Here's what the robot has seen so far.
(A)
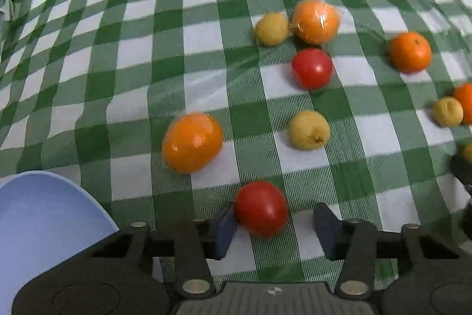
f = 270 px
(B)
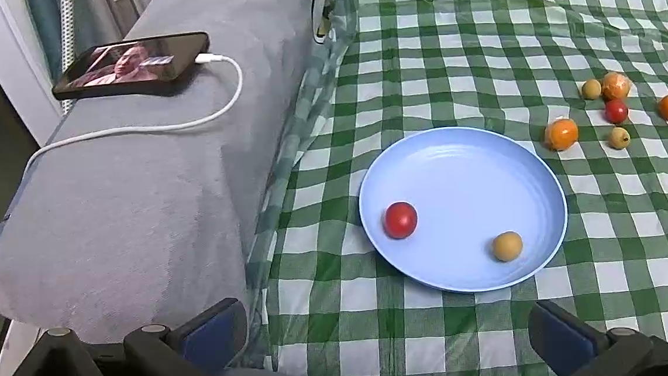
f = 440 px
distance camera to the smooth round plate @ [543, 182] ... 41.9 cm
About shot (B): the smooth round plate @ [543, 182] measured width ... 19.7 cm
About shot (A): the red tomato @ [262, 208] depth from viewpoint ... 14.4 cm
